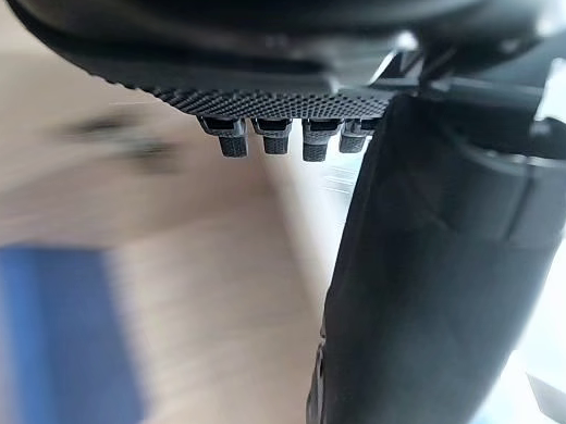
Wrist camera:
Query: Depth to the surface at (x=491, y=3), please. Report lengths in cm.
Result: 4.0
Query: the depth at the surface at (x=346, y=318)? Report lengths in cm.
Result: 6.5
Query: How far into the scene is the surface at (x=327, y=113), counting from the camera? Report lengths in cm.
Result: 7.7
Query: Could you tell me how far apart the surface at (x=327, y=113) and the surface at (x=415, y=252) really are? Report lengths in cm.
Result: 4.1
Query: Along the viewing direction, how far away is the surface at (x=343, y=386)? Report lengths in cm.
Result: 6.9
Query: Estimate how far from the lens the surface at (x=415, y=252) is. Report lengths in cm.
Result: 5.1
